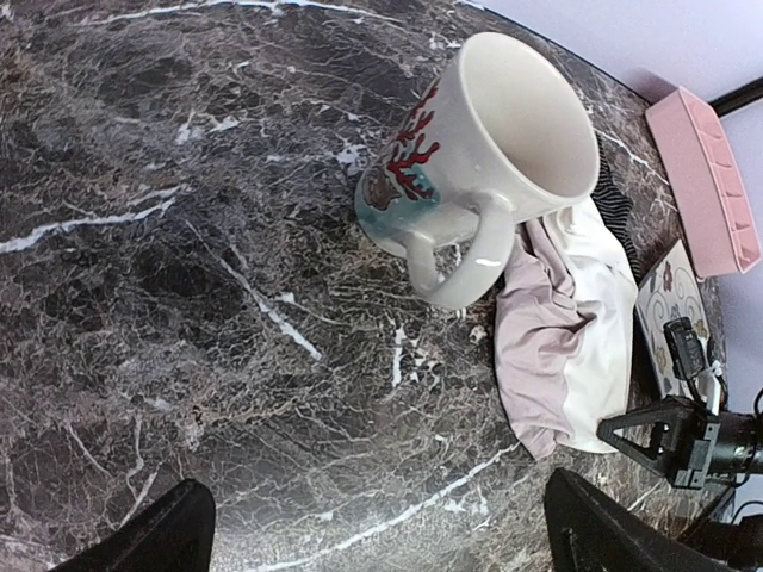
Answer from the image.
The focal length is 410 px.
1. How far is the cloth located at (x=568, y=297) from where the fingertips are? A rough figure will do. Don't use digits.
ten inches
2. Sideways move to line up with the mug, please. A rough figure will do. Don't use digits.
right: two inches
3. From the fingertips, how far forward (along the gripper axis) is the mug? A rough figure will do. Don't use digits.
four inches
